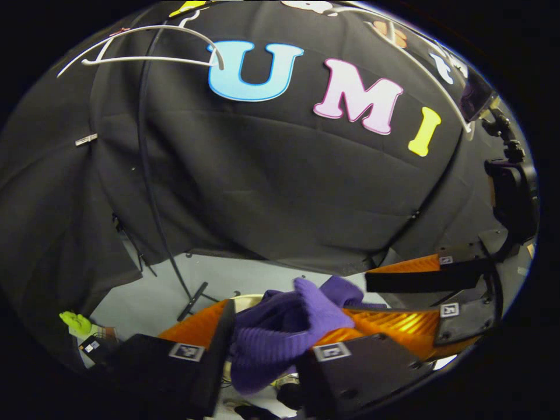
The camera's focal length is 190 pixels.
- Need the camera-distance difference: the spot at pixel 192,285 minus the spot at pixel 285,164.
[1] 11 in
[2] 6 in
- 1
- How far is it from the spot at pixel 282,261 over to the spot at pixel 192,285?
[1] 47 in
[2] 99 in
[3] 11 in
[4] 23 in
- 4
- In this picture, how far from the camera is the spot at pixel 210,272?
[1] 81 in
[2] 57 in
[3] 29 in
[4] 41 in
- 4
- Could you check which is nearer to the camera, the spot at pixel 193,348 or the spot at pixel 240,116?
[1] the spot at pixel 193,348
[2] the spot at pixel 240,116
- 1
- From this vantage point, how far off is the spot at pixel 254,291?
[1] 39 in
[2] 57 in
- 1
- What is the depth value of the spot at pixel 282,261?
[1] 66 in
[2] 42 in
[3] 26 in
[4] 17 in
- 2
